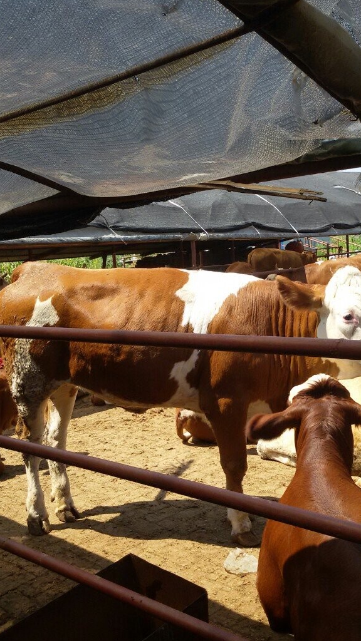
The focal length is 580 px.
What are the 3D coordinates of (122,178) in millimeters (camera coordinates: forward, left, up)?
(3233, 322, 788)

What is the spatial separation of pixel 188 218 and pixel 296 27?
40.4ft

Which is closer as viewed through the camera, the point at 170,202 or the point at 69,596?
the point at 69,596

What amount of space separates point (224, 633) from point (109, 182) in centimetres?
252

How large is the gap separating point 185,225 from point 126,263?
5.93 metres

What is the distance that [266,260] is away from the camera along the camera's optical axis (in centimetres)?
1245

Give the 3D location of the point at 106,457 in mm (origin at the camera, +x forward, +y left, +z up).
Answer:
(5222, 673, -1247)

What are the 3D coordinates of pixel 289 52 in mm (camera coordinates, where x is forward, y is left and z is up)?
(1829, -342, 841)

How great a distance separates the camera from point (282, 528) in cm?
254

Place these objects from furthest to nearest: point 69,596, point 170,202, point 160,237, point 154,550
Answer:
point 170,202, point 160,237, point 154,550, point 69,596

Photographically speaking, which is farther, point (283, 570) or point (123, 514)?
point (123, 514)

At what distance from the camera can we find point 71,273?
4.20m

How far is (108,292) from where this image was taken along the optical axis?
407 cm

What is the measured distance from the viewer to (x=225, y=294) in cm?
400

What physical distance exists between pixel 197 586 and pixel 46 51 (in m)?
2.27

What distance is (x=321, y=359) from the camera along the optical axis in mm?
4166

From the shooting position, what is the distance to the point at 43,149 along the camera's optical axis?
9.49 feet

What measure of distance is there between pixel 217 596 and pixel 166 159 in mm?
2306

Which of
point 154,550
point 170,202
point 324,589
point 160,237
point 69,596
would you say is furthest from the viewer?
point 170,202

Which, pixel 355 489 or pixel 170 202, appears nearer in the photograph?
pixel 355 489

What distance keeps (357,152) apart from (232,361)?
59.7 inches

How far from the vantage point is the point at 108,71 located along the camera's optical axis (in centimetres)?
221

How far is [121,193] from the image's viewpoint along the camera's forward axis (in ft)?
11.8
